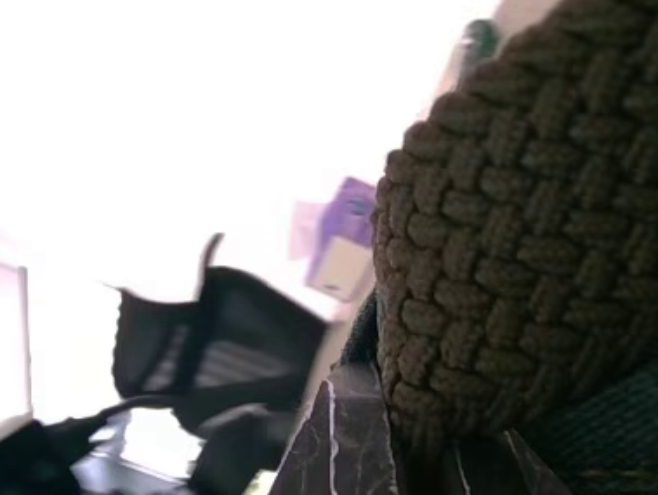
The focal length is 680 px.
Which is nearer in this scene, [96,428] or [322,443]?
[322,443]

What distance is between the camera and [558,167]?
6.4 centimetres

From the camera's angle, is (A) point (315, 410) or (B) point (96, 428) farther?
(B) point (96, 428)

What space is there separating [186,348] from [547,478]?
1231mm

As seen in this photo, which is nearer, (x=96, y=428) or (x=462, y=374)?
(x=462, y=374)

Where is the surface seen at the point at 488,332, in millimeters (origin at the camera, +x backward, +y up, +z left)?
(-68, -9, -16)

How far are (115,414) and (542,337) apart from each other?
0.923 ft

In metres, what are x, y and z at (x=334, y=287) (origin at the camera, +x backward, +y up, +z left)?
(-0.854, -0.051, -0.007)

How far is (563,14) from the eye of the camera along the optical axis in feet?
0.216

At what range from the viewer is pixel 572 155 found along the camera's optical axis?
64 millimetres

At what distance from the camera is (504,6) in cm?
67.1

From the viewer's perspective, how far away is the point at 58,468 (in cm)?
27.0

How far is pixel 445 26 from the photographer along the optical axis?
0.913 m

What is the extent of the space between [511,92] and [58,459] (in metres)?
0.261

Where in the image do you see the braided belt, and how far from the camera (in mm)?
(629, 151), 62 mm

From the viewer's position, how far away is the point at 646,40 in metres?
0.062

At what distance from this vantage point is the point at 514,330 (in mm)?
67
